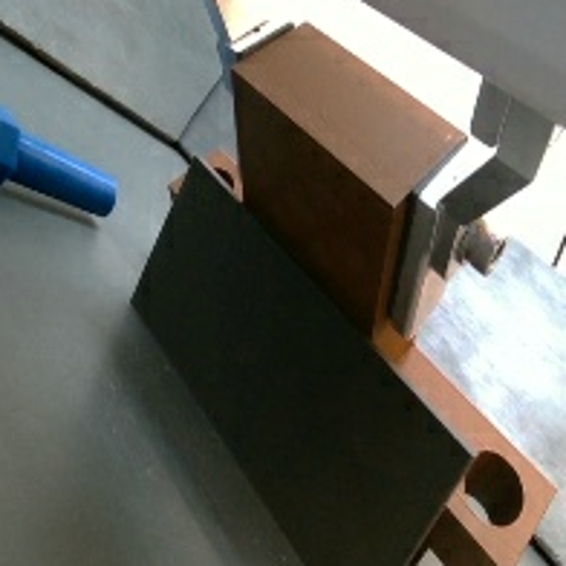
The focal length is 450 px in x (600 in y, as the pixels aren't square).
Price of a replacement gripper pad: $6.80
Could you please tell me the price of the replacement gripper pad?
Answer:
The replacement gripper pad costs $6.80.
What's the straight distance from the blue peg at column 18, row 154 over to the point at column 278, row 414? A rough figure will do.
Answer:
Around 5 inches, point to point.
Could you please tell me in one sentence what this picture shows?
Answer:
It shows a close-up of a brown block held between gripper jaws, beside a dark flat panel and an orange-brown piece with a round hole, on a grey surface.
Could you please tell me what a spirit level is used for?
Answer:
A spirit level is used to check whether a surface is perfectly horizontal or vertical.
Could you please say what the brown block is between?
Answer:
The brown block is between the jaws of the gripper.
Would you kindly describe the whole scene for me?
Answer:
A gripper is holding a brown rectangular block close to a dark, flat panel and an orange-brown piece with round holes. A blue cylindrical object comes in from the left edge above a grey surface. Bright light falls on the area at the upper right.
